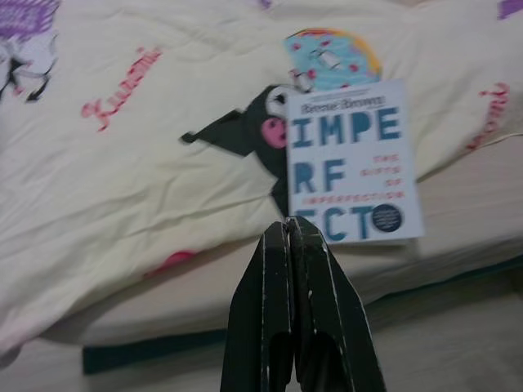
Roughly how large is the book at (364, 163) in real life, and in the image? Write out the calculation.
Physical size ≈ 14.3 cm
Endpoints: (288, 173), (412, 157)
Apparent size = √((412 − 288)² + (173 − 157)²) = 125 px
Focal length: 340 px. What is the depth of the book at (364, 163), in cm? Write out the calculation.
Distance = focal length × physical size / apparent size = 340 × 14.3 / 125 = 38.9 cm
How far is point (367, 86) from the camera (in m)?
0.416
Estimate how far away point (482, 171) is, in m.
0.458
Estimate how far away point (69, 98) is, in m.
0.426
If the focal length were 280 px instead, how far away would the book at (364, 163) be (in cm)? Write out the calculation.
Distance = focal length × physical size / apparent size = 280 × 14.3 / 125 = 32.0 cm
